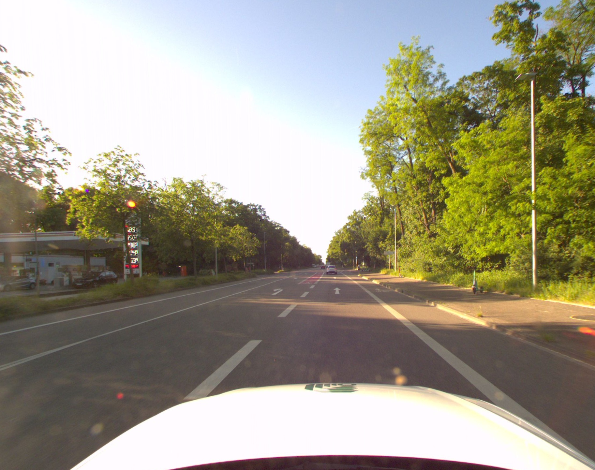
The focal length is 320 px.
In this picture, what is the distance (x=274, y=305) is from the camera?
12210mm

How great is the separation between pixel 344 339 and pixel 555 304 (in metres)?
7.48

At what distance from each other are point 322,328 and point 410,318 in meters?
2.80

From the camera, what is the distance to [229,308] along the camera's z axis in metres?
11.6

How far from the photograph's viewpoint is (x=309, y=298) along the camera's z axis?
48.2 feet

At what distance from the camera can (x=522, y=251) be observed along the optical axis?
1276 centimetres

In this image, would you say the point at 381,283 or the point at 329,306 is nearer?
the point at 329,306

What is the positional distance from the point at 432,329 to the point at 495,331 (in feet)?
4.47

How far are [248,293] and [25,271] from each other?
3290 cm

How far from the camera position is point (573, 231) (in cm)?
1309

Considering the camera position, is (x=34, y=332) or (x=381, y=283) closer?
(x=34, y=332)

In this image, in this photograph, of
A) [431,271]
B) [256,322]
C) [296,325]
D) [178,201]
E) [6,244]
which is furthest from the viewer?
[6,244]

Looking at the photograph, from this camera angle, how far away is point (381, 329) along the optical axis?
723cm

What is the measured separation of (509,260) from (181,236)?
26572mm

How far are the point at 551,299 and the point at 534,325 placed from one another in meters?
4.63

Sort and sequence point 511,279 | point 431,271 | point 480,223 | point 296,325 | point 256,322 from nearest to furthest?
point 296,325
point 256,322
point 511,279
point 480,223
point 431,271

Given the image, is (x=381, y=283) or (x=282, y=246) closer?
(x=381, y=283)

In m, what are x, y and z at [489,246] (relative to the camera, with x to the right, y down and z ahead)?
(9.60, 0.58, 14.90)

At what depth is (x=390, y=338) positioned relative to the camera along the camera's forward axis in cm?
621

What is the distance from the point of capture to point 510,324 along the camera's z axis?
22.5ft

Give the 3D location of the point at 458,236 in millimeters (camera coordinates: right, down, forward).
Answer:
(10314, 103, 19373)

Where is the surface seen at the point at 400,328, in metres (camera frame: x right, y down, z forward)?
(2.48, 2.22, 7.22)

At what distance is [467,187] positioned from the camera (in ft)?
47.4
